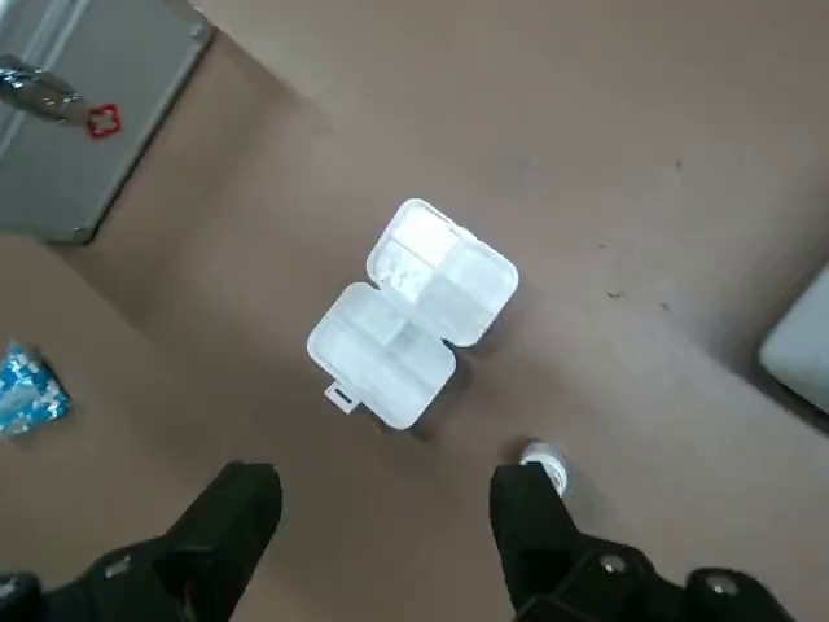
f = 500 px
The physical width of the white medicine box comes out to 0.098 metres.
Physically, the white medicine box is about 0.164 metres in length.
